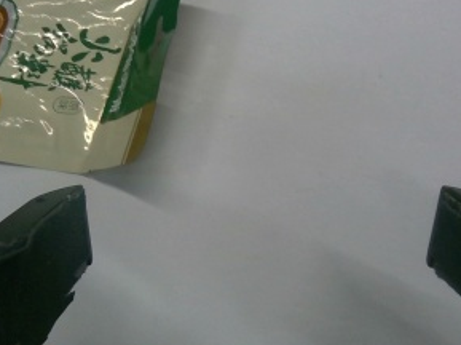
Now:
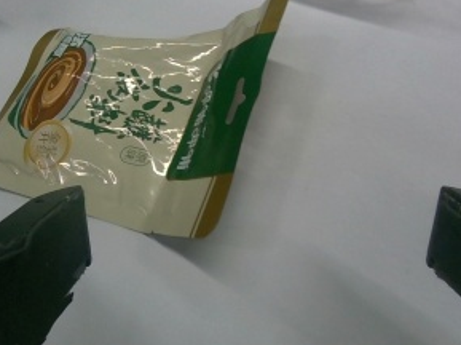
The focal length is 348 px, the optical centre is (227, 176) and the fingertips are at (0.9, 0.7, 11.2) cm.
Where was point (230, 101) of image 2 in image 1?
[151, 41]
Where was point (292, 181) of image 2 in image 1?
[218, 111]
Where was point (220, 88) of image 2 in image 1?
[143, 34]
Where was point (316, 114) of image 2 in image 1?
[237, 51]
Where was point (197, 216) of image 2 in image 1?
[126, 145]
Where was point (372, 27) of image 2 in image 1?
out of view
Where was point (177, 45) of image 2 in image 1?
out of view
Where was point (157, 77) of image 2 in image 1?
[83, 29]
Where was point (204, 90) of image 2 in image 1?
[130, 36]
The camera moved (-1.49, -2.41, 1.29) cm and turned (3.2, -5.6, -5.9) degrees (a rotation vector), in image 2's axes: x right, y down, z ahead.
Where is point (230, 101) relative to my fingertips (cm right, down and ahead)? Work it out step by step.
Match in image 1: (151, 41)
Lens distortion: small
Corrected for the turn = (151, 41) rotated by (-3.2, 5.6, 5.9) degrees = (200, 60)
Parallax in y = 60 − 101 = -41 px
Pixels from centre = 60 − 176 = -116 px
Depth = (focal length × move down − pixels from centre × move ahead) ÷ parallax = (348 × (-2.41) − (-116) × 1.29) ÷ (-41) = (-838.68 − (-149.64)) ÷ (-41) = -689.04 ÷ (-41) = 16.8 cm
Right of the camera = (x − centre x) × depth ÷ focal length = (230 − 227) × 16.8 ÷ 348 = 0.1 cm
Down from the camera = (y − centre y) × depth ÷ focal length = (101 − 176) × 16.8 ÷ 348 = -3.6 cm
Offset = (right, down, depth) − fingertips = (0.1, -3.6, 16.8) − (0.9, 0.7, 11.2) = (-0.8, -4.3, 5.6) cm
Between the fingers? no
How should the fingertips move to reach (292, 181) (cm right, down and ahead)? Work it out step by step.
Match in image 1: (218, 111)
Lens distortion: small
Corrected for the turn = (218, 111) rotated by (-3.2, 5.6, 5.9) degrees = (258, 132)
Parallax in y = 132 − 181 = -49 px
Pixels from centre = 132 − 176 = -44 px
Depth = (focal length × move down − pixels from centre × move ahead) ÷ parallax = (348 × (-2.41) − (-44) × 1.29) ÷ (-49) = (-838.68 − (-56.76)) ÷ (-49) = -781.92 ÷ (-49) = 16.0 cm
Right of the camera = (x − centre x) × depth ÷ focal length = (292 − 227) × 16.0 ÷ 348 = 3.0 cm
Down from the camera = (y − centre y) × depth ÷ focal length = (181 − 176) × 16.0 ÷ 348 = 0.2 cm
Offset = (right, down, depth) − fingertips = (3.0, 0.2, 16.0) − (0.9, 0.7, 11.2) = (2.1, -0.5, 4.8) cm
Between the fingers? no
